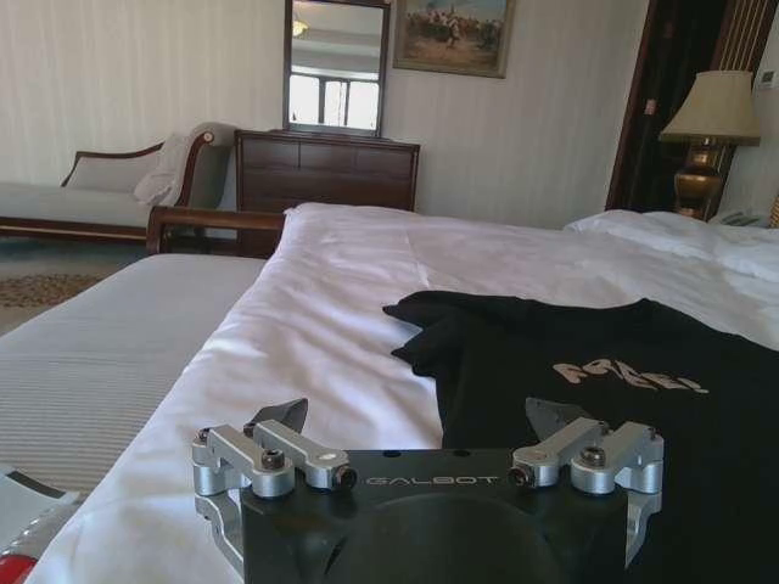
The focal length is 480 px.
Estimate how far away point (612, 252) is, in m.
1.24
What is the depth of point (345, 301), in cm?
70.9
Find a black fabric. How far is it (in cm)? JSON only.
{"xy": [639, 361], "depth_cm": 58.4}
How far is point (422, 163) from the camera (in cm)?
354.3
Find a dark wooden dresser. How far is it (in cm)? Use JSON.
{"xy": [287, 169], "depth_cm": 302.2}
